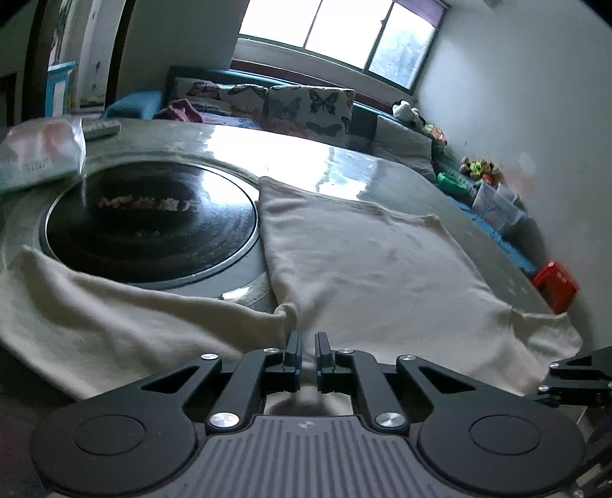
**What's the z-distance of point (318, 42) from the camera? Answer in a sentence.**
Its depth is about 6.5 ft.

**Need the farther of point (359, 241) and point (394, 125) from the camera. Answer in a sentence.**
It would be point (394, 125).

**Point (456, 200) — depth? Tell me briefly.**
Around 6.0 ft.

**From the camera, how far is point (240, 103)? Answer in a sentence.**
The depth is 4.7 ft.

